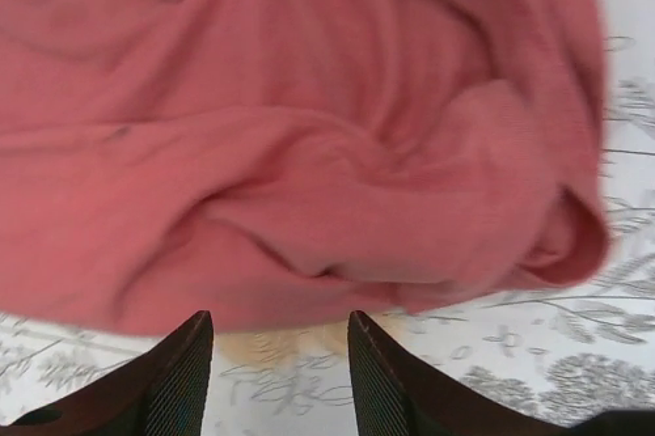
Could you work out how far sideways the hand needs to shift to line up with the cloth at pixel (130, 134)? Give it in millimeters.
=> 63mm left
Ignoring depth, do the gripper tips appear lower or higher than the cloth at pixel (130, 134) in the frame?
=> Lower
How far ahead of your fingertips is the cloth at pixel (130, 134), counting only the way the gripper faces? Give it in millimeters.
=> Roughly 96mm
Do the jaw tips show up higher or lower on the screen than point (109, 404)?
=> Higher
